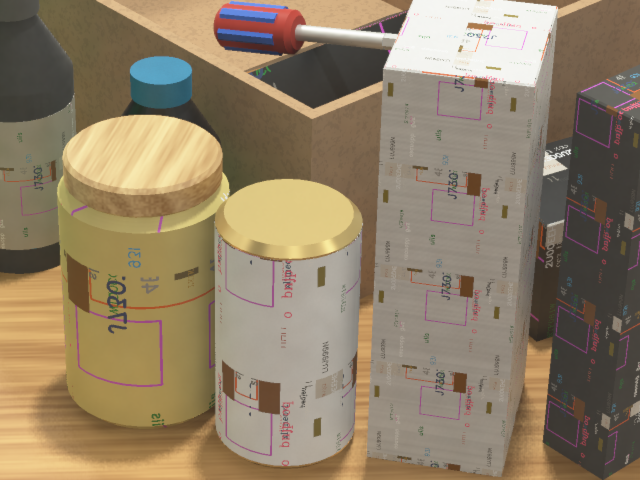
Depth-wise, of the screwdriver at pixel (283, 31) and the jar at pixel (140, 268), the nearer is the jar.
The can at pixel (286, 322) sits 92.6 cm from the camera.
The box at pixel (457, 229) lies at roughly 90.7 cm from the camera.
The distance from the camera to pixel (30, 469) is 96.9 cm.
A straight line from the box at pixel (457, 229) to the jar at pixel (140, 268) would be 14.6 cm long.
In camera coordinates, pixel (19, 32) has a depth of 105.5 cm.
